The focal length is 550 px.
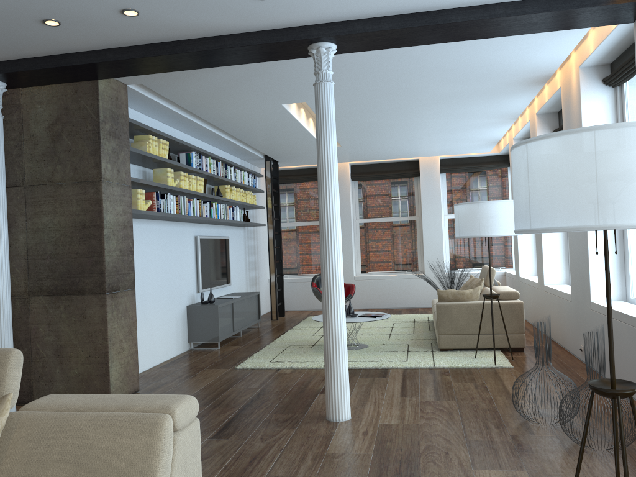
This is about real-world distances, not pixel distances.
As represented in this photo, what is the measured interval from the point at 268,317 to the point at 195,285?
3075mm

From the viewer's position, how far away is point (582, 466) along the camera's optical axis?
10.5 feet

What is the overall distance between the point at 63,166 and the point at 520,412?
4.34 meters

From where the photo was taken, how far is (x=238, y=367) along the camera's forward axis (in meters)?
6.18

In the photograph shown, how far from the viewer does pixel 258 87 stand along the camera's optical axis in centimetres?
568

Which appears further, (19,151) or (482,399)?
(19,151)

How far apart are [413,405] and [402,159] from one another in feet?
24.0

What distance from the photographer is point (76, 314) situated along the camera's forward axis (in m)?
4.93

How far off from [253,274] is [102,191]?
581cm

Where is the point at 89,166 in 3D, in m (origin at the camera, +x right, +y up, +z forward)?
(-2.04, 0.64, 4.92)

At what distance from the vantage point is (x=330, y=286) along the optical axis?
4.21 m

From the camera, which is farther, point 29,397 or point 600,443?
point 29,397

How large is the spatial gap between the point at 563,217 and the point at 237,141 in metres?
7.19

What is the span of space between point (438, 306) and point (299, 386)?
216cm

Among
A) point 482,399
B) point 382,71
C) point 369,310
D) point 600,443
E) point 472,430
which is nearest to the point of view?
point 600,443

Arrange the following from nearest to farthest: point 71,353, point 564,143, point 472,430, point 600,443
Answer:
point 564,143 < point 600,443 < point 472,430 < point 71,353

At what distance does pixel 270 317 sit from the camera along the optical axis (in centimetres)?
1058

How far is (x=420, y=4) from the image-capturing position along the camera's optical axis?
12.6ft

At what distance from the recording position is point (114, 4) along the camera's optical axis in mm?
3643

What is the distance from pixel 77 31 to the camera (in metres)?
4.06

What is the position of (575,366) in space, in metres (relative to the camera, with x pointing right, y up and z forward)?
(2.62, -1.30, 5.60)

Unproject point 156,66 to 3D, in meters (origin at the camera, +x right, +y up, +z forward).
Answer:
(-1.34, 1.43, 4.58)

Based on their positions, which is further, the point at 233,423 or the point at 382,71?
the point at 382,71
